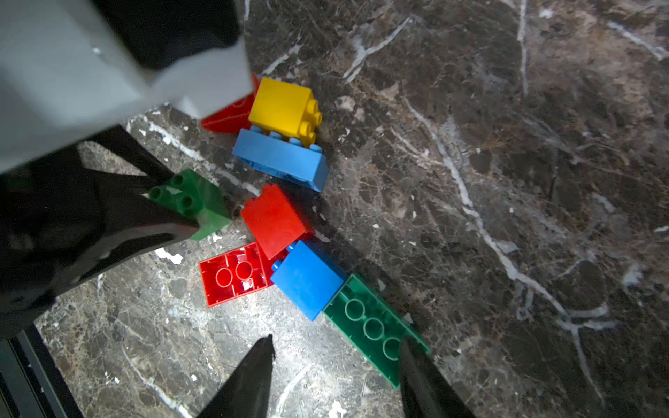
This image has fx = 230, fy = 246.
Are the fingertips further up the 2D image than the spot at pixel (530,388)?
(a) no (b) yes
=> b
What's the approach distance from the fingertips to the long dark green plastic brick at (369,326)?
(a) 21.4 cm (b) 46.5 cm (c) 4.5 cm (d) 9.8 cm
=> c
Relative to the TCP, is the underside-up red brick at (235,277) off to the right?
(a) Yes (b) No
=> b
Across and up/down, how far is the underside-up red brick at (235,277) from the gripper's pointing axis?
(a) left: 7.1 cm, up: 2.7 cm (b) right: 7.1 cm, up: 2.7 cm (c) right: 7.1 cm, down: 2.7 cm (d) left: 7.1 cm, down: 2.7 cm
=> d
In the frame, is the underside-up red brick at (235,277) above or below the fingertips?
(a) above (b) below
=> a
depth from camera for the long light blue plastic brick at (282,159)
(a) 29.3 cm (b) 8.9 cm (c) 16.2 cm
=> c
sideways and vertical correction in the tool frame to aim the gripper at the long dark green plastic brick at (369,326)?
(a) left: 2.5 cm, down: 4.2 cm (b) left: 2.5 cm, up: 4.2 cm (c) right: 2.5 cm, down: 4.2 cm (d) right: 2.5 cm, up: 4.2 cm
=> c
